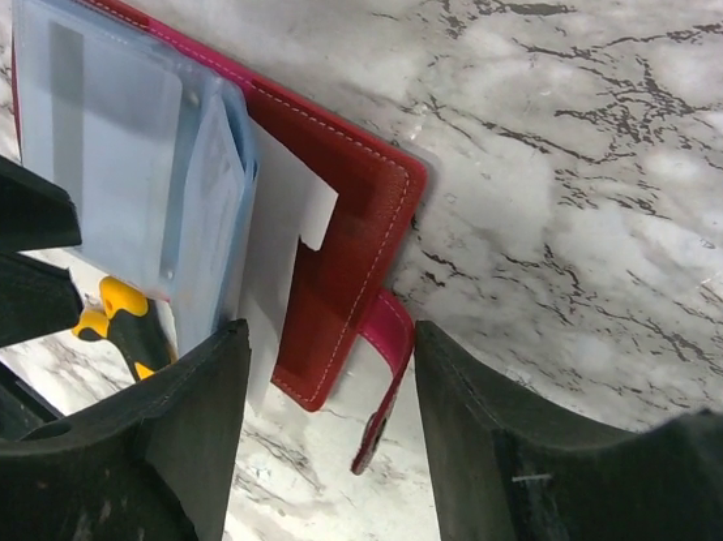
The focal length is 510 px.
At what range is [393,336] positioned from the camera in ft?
0.528

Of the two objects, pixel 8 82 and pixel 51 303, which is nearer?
pixel 51 303

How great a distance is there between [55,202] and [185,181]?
0.149ft

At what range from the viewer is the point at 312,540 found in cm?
24.2

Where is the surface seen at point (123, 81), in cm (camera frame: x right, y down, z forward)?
(-7.4, -5.9, 15.5)

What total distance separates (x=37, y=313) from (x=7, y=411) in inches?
12.40

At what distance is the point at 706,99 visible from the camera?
0.105 m

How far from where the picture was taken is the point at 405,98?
0.132 metres

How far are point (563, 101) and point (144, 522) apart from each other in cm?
11.6

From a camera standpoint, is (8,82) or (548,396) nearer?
(548,396)

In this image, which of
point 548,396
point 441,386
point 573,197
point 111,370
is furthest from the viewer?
point 111,370

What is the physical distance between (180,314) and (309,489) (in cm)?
10.2

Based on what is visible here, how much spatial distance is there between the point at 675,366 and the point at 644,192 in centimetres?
4.7

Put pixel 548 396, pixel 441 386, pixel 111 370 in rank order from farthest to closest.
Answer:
1. pixel 111 370
2. pixel 548 396
3. pixel 441 386

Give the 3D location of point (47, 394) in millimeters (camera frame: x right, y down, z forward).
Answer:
(-193, 76, 308)

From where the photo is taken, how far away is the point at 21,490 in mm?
48

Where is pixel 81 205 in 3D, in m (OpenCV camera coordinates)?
(-0.105, -0.024, 0.187)

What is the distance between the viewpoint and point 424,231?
0.146 metres

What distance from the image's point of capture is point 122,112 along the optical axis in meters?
0.161

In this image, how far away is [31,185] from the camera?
0.122 meters

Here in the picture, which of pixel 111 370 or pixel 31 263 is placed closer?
pixel 31 263

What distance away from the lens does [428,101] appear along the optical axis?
130 mm
